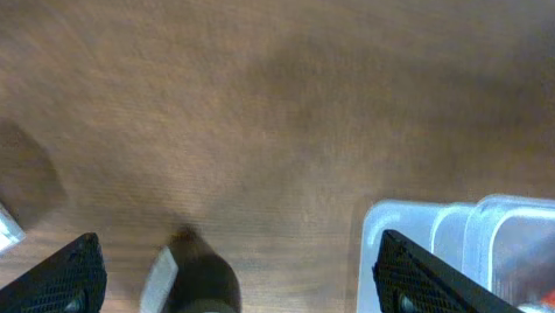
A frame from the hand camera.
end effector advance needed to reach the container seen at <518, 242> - 14.4 centimeters
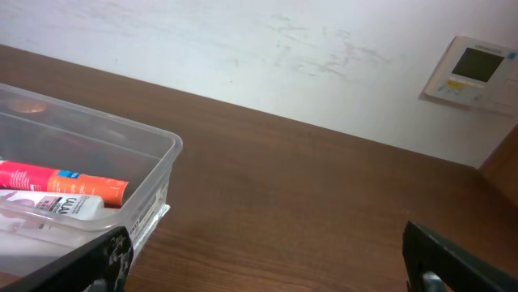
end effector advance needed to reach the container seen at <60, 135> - 18.9 centimeters
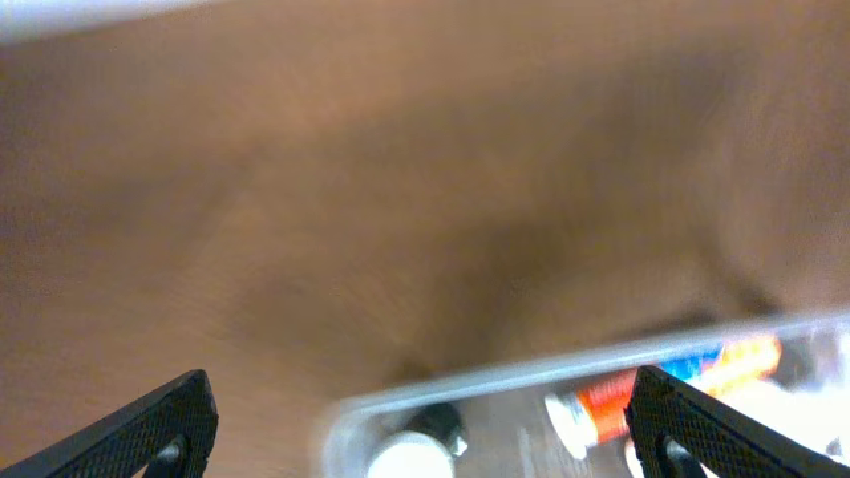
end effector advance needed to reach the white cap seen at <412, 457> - 5.0 centimeters
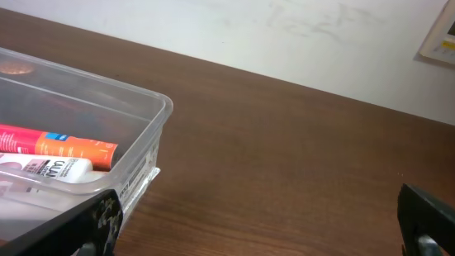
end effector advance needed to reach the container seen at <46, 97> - 18.8 centimeters
